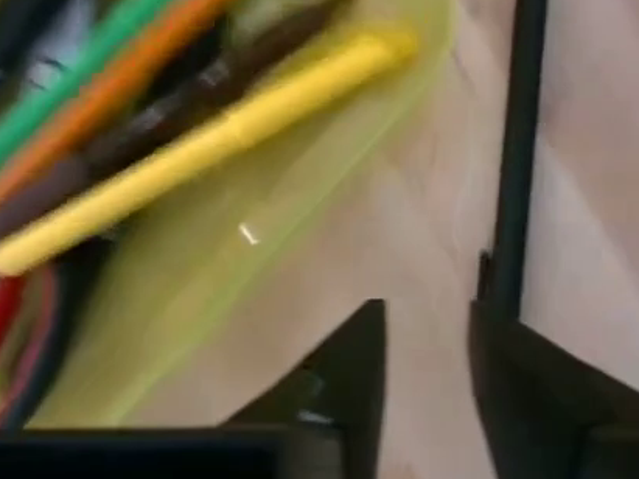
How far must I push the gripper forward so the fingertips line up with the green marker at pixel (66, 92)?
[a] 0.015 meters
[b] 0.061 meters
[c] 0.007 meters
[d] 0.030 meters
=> [b]
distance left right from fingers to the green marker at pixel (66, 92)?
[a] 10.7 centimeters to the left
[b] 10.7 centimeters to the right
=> [a]
